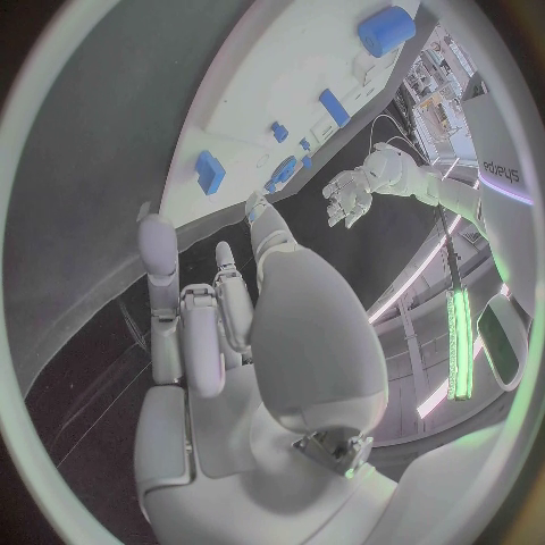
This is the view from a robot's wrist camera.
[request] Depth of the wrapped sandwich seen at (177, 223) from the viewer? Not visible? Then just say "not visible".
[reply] not visible
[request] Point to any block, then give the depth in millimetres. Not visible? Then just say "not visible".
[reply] (209, 173), 106 mm
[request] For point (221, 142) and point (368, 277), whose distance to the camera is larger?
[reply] When point (221, 142) and point (368, 277) are compared by camera distance, the farther is point (368, 277).
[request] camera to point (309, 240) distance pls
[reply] The depth of point (309, 240) is 1102 mm.
